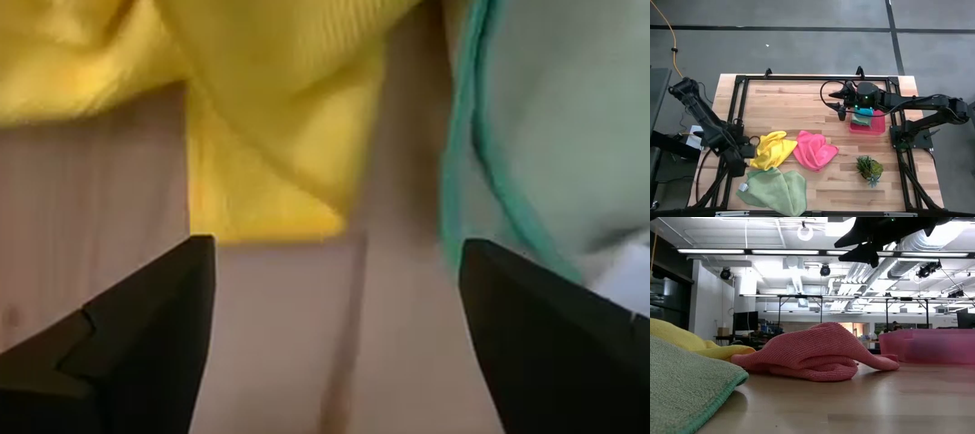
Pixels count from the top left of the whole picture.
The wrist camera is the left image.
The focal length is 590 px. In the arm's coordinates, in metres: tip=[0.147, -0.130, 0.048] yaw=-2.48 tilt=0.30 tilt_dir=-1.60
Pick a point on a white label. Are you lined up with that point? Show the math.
White label: pixel (645, 278)
Spot straight below the gripper: (299, 216)
Offset right in the image ≈ 0.106 m
Offset up in the image ≈ -0.023 m
Image right, in the arm's axes = (cos(yaw), sin(yaw)) = (cos(-2.48), sin(-2.48)) = (-0.789, -0.614)
Image up, in the arm's axes = (-sin(yaw), cos(yaw)) = (0.614, -0.789)
Move = offset right × image right + offset up × image up = 0.106 × (-0.789, -0.614) + (-0.023) × (0.614, -0.789) = (-0.098, -0.047) m
Goal = tip + move = (0.147, -0.130) + (-0.098, -0.047) = (0.049, -0.177) m
Distance to move = √((-0.098)² + (-0.047)²) = 0.109 m
Lined up (within 0.02 m)? 0.109 ≥ 0.02, so no
